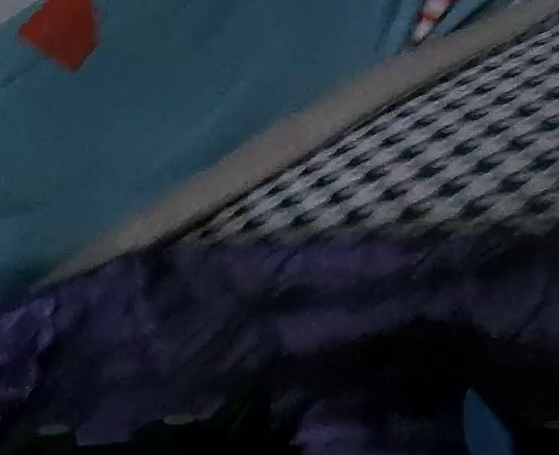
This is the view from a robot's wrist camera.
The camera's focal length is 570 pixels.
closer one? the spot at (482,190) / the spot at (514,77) From the camera's viewpoint, the closer of the spot at (482,190) and the spot at (514,77) is the spot at (482,190).
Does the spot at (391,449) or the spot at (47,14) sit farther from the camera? For the spot at (391,449) versus the spot at (47,14), the deeper object is the spot at (47,14).
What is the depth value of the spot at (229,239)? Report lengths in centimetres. Along the camera's viewing axis, the spot at (229,239) is 33.3 cm out.
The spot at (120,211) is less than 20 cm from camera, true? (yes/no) no
